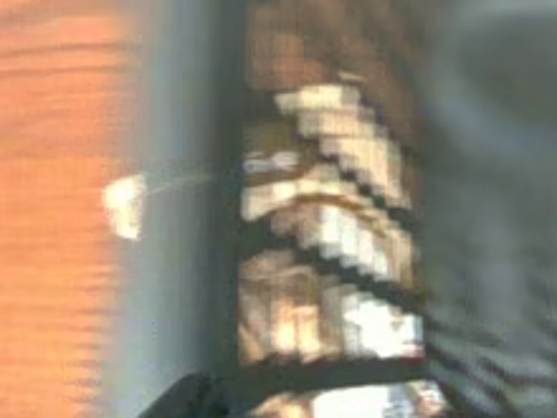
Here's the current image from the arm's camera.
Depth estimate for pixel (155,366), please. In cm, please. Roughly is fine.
16 centimeters
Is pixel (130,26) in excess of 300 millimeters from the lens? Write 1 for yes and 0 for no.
1
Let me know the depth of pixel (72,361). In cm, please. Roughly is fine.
47 centimeters
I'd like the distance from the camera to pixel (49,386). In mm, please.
474 millimeters
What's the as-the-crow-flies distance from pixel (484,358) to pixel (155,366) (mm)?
253 millimeters
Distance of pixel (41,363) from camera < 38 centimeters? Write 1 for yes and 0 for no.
0
